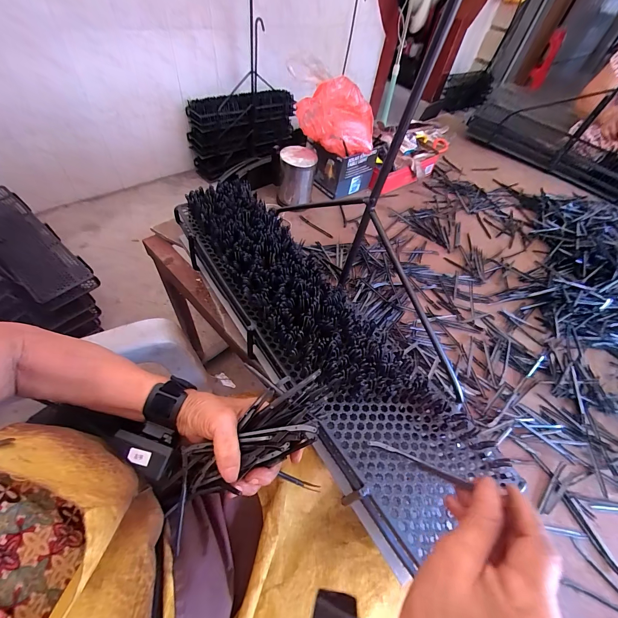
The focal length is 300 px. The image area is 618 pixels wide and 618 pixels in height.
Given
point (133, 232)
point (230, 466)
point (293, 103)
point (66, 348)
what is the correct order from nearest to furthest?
1. point (230, 466)
2. point (66, 348)
3. point (133, 232)
4. point (293, 103)

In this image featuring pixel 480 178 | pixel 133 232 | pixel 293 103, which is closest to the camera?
pixel 480 178

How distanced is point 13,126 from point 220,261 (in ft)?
3.967

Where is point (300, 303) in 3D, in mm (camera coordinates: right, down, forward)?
(-11, -7, 371)

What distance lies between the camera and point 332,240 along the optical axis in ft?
2.186

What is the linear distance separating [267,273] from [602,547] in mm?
547

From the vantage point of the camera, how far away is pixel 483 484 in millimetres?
202

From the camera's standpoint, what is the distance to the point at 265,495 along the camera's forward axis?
37.7 centimetres

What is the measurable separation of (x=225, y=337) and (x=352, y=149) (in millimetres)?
507

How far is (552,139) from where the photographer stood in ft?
3.183

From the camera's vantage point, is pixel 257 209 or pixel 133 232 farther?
pixel 133 232

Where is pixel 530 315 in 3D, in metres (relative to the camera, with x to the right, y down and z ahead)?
(0.446, 0.013, 0.594)

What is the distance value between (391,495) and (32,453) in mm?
300

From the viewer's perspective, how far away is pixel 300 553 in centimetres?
35.8

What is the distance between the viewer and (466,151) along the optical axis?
40.02 inches

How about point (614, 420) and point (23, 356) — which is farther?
point (614, 420)

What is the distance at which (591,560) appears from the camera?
1.177ft

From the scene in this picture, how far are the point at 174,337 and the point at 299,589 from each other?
1.079 feet

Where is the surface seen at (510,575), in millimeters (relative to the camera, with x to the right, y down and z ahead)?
(106, 140, 155)

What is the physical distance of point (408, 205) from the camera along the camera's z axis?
2.576 ft

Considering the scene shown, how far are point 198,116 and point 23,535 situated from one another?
1.577 metres

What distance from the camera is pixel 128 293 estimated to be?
109.8 cm
